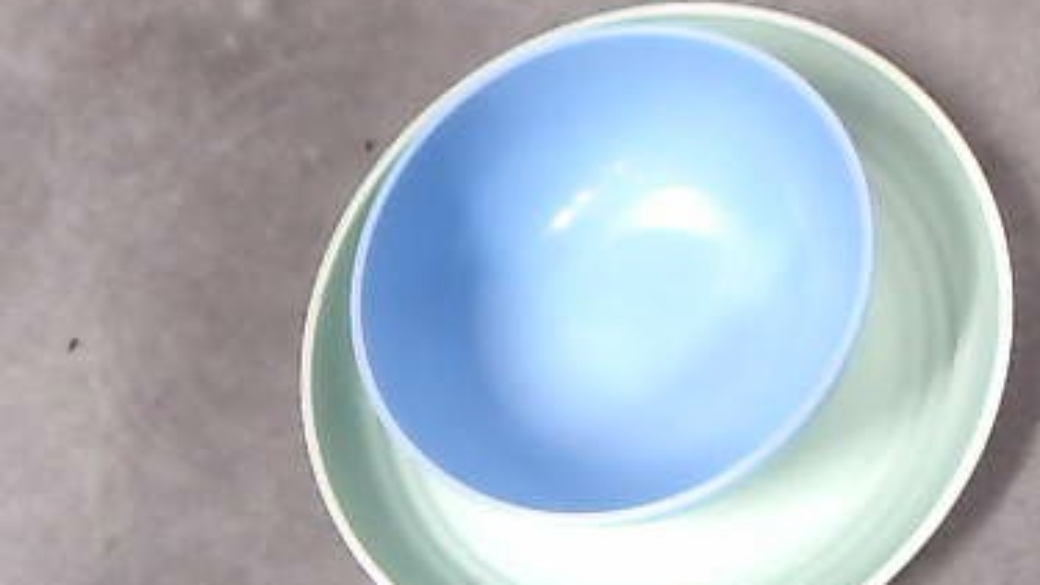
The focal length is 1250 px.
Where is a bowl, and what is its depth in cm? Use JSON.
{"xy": [617, 253], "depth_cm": 37.9}
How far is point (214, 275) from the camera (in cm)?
41.7
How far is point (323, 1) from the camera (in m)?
0.437
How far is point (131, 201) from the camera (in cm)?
43.5
